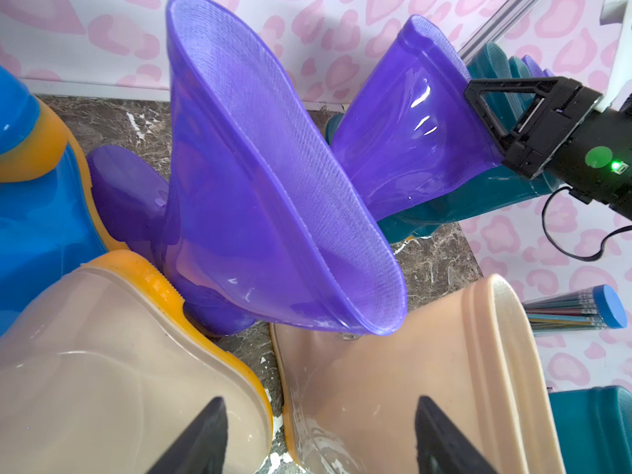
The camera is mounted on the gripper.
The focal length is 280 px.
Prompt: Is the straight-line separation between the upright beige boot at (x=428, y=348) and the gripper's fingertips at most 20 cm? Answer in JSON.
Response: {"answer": true}

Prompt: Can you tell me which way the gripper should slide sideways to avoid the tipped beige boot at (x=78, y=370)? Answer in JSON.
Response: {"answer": "right"}

